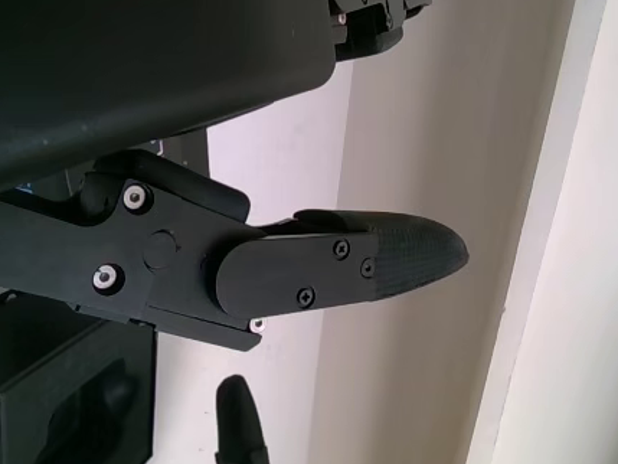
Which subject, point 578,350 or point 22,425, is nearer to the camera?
point 22,425

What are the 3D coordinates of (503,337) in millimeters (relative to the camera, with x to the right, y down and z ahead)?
(218, 119, 652)

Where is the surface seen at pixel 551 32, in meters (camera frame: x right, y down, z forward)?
(0.248, -0.205, 0.576)

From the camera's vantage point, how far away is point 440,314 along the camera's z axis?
683 millimetres

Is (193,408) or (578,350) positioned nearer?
(193,408)

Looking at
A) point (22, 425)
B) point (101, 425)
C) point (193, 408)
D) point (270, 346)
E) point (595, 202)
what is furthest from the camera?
point (595, 202)

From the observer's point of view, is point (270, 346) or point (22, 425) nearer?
point (22, 425)

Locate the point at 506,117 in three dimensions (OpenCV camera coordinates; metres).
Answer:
(0.211, -0.123, 0.608)

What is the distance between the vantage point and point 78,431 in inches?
8.10

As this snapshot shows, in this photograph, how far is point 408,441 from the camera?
2.434ft

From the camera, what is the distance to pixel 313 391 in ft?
2.341

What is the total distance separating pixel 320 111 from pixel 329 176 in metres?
0.096

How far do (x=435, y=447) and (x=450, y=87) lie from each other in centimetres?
45.1

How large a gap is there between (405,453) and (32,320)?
26.07 inches

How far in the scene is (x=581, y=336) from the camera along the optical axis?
71.2 centimetres

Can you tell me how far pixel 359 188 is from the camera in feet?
2.127

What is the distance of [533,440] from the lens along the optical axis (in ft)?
2.513

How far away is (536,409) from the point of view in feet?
2.460

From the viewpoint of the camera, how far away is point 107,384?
20.6 cm

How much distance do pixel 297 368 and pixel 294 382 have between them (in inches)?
0.60

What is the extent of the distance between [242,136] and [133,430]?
0.195 m

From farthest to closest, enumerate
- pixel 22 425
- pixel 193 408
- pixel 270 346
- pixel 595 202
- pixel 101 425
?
pixel 595 202, pixel 270 346, pixel 193 408, pixel 101 425, pixel 22 425

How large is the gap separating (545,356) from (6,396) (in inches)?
27.36
